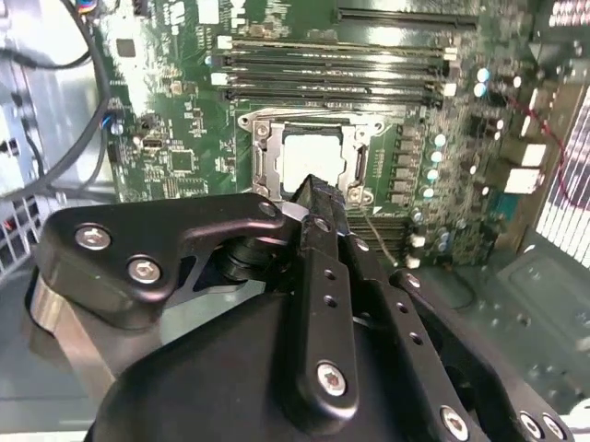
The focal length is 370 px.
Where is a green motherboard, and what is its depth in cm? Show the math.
Position in the image: (380, 97)
Edges: (110, 133), (510, 133)
Apparent span = 510 − 110 = 400 px
True span ≈ 29.0 cm
Depth = focal length × true span ÷ apparent span = 370 × 29.0 ÷ 400 = 26.8 cm
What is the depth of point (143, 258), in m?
0.07
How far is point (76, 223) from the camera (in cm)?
7.3
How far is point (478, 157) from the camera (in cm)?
27.7
